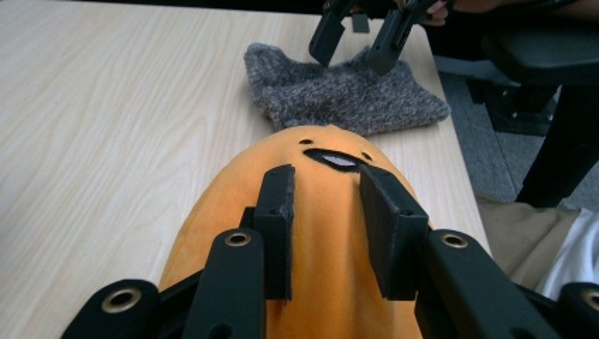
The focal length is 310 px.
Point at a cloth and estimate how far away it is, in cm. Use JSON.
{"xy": [304, 93], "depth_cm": 25.4}
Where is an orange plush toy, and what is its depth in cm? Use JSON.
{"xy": [338, 307], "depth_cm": 8.7}
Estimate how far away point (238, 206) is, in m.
0.129
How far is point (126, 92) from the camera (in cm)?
31.2
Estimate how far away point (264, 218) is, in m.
0.076
